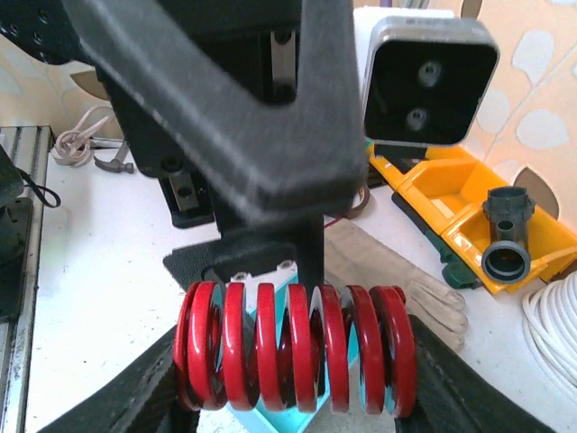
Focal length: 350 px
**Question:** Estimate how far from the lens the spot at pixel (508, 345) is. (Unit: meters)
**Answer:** approx. 0.456 m

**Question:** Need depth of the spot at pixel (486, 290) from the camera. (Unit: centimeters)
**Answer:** approx. 52.3 cm

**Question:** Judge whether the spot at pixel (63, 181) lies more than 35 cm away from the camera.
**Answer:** yes

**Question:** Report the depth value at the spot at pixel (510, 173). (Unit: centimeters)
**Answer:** approx. 62.4 cm

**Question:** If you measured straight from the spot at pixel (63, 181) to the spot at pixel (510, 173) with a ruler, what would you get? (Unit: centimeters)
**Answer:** approx. 76.2 cm

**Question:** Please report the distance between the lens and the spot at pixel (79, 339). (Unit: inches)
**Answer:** approx. 14.7 in

